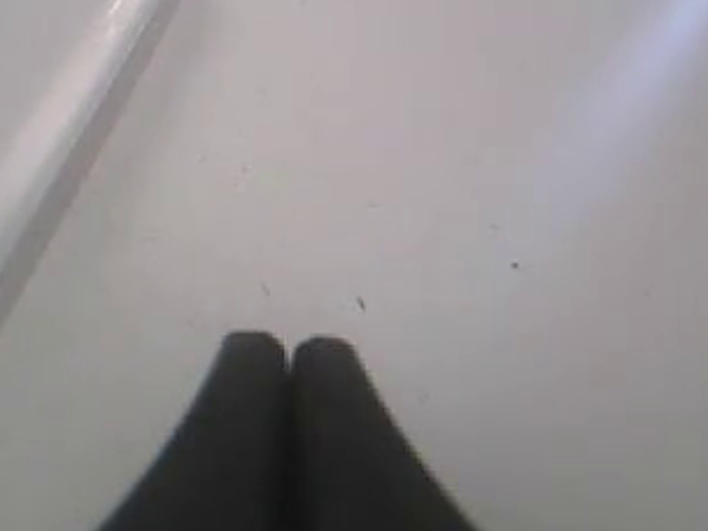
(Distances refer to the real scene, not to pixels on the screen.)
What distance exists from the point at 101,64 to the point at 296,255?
0.106 m

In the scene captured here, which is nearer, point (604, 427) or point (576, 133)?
point (604, 427)

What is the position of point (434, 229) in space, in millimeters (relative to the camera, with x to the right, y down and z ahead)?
(29, -13, 421)

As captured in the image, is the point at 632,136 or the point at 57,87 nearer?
the point at 57,87

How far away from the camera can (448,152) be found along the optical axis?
0.462 metres

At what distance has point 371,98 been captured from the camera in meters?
0.470

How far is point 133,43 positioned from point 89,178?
8.5 cm

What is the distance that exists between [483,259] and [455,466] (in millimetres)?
98

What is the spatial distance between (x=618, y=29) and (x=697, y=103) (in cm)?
6.3

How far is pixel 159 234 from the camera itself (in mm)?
364

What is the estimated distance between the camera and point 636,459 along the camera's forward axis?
1.233 feet

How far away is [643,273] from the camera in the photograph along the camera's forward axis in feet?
1.487

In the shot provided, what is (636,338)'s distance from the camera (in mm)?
421

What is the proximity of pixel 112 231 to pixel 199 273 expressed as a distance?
30 mm

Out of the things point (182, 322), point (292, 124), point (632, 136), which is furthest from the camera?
point (632, 136)

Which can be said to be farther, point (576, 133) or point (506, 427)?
point (576, 133)

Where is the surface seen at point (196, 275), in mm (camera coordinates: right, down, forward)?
(-49, 3, 357)

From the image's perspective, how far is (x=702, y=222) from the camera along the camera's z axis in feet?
1.631

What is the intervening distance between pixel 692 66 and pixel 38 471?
17.48 inches

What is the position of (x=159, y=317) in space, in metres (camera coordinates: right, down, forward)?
(-0.057, 0.015, 0.339)

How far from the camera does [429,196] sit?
0.436 m

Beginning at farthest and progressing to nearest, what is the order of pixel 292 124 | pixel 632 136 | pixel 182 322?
pixel 632 136, pixel 292 124, pixel 182 322

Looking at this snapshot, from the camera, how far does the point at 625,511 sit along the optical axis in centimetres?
35.8
